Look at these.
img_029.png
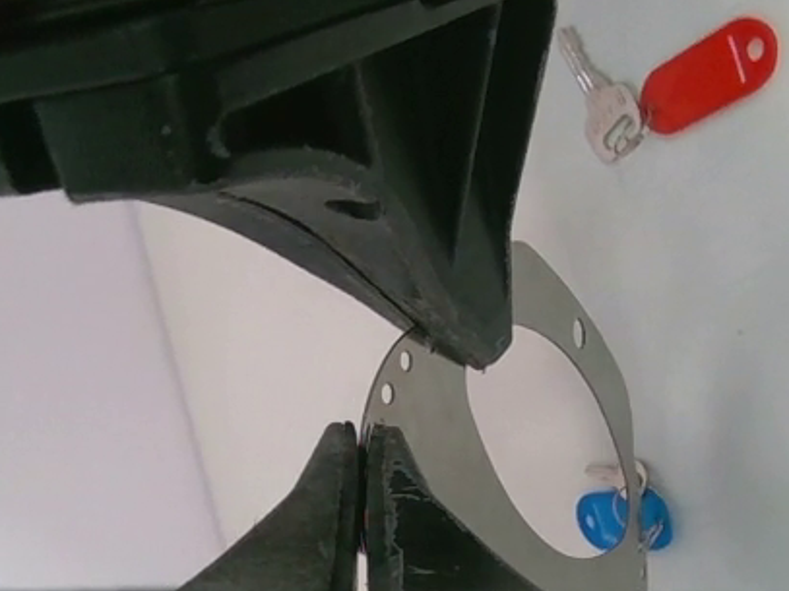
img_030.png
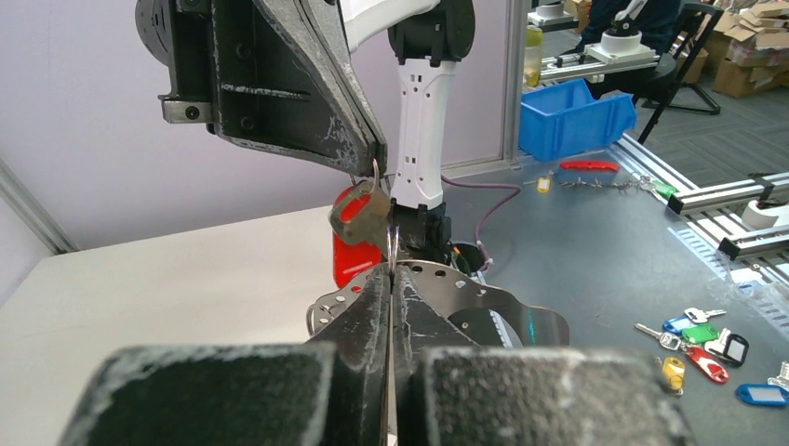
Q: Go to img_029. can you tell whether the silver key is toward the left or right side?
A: right
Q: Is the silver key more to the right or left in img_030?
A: right
